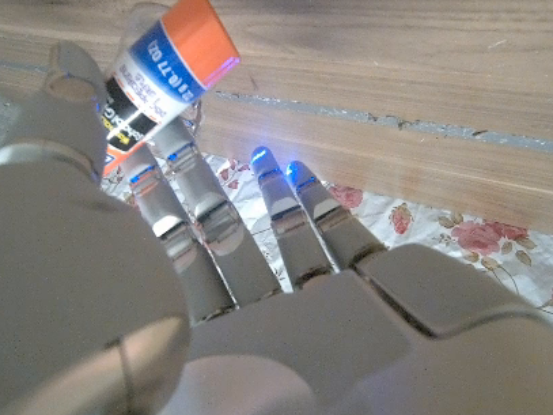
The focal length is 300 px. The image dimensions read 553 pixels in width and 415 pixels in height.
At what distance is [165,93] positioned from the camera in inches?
4.22

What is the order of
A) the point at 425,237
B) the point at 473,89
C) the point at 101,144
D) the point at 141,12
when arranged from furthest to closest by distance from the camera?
the point at 425,237 → the point at 141,12 → the point at 473,89 → the point at 101,144

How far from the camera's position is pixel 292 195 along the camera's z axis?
0.137 meters

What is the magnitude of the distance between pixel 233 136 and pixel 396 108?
10.32 inches

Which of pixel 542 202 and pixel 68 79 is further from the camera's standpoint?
pixel 542 202

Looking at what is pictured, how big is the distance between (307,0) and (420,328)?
0.178 m

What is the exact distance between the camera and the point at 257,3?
0.193m

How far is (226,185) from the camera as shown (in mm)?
613

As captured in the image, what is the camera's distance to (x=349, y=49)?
0.209 m

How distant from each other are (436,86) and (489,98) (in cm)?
3.4

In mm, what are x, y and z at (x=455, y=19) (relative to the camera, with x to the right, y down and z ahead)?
(91, -87, 166)

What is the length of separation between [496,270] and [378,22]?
0.414 metres

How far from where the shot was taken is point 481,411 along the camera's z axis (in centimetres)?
4.6

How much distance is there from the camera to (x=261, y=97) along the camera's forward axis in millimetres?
312

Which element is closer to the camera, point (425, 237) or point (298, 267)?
point (298, 267)

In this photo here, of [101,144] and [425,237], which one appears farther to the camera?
[425,237]

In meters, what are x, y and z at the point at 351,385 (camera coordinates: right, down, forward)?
(0.013, 0.028, 0.052)

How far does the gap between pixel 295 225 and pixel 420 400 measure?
8.1cm

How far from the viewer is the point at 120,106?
0.357ft

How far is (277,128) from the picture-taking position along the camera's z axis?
37.7 cm

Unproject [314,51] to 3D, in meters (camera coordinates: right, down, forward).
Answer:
(0.026, -0.100, 0.220)

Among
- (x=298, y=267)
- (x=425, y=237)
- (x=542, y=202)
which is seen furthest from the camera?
(x=425, y=237)

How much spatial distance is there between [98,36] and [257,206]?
1.171 ft
